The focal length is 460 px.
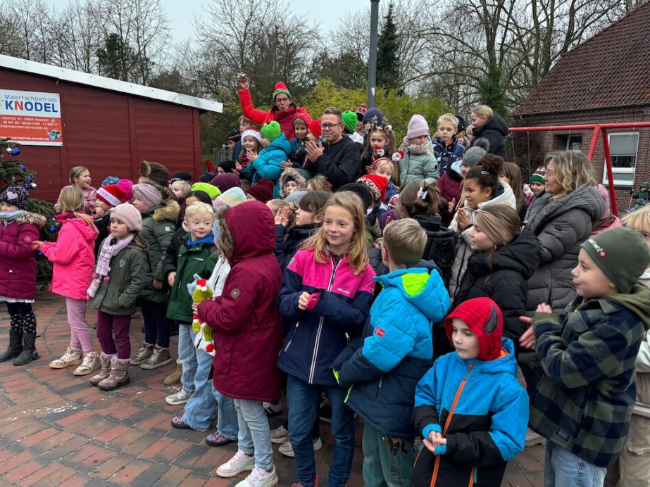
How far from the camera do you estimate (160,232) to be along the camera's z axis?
499cm

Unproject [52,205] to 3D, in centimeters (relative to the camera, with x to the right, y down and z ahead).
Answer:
(-461, -64, 794)

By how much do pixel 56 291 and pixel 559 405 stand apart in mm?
4720

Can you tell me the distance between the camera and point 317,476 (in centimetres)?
302

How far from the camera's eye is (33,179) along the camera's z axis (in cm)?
814

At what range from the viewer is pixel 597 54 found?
2161 centimetres

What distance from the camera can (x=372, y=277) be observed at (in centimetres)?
288

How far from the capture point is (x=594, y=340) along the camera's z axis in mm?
1932

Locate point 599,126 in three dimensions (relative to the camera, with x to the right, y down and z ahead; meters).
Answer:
(3.89, -1.66, 6.47)

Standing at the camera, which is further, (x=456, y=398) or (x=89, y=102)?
(x=89, y=102)

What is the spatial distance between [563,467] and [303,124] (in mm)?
4582

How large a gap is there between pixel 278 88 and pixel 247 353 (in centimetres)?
445

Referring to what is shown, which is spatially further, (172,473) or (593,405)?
(172,473)

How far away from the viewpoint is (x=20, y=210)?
16.8 ft

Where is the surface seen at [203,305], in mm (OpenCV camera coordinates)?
(-788, 399, 3018)

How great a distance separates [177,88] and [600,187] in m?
26.5

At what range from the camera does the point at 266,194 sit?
182 inches

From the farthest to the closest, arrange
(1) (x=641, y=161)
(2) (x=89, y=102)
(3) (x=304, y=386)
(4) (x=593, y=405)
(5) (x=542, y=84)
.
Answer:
(5) (x=542, y=84)
(1) (x=641, y=161)
(2) (x=89, y=102)
(3) (x=304, y=386)
(4) (x=593, y=405)

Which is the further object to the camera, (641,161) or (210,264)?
(641,161)

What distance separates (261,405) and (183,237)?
1.91m

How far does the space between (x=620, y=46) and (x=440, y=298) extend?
2441cm

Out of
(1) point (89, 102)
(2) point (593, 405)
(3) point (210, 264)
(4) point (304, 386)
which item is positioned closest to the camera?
(2) point (593, 405)

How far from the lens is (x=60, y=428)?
3.78 meters
